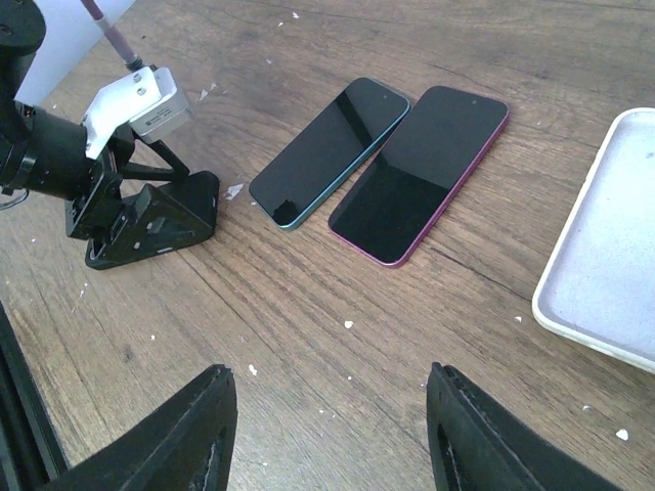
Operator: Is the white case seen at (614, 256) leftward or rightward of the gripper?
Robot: right
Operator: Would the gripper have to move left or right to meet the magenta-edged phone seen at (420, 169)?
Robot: right
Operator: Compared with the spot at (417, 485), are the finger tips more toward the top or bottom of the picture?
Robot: top
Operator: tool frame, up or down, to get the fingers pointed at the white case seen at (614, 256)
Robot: down
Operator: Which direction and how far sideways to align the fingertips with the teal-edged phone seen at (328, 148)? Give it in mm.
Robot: left: 3
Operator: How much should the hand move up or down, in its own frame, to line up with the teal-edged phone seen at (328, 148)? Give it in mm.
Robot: up: 3
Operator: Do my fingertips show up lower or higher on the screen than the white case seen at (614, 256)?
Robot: lower
